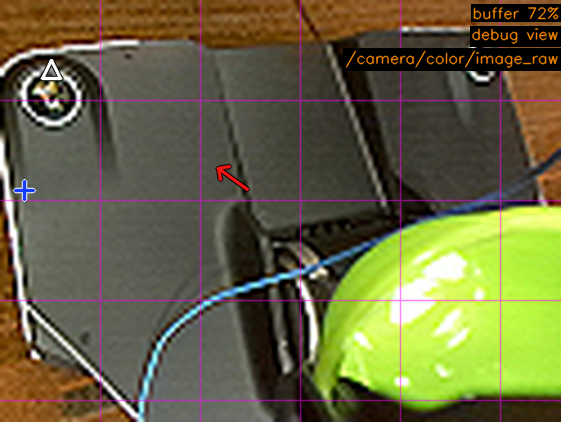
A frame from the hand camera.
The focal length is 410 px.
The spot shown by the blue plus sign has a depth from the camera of 36 cm.
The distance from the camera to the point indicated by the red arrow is 42 cm.
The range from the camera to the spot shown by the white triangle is 38 cm.
